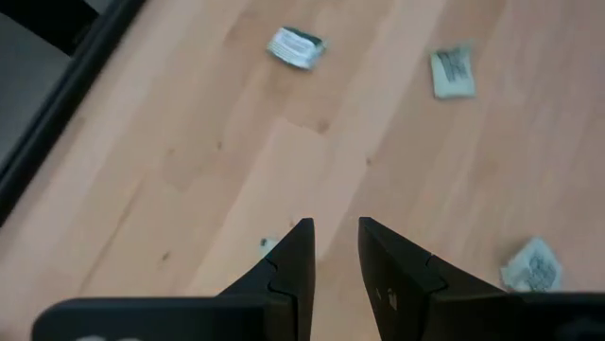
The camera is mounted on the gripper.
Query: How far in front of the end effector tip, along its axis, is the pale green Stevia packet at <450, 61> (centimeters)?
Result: 20.0
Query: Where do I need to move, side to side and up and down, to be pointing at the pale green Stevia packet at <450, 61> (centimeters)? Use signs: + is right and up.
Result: [12.2, 5.7]
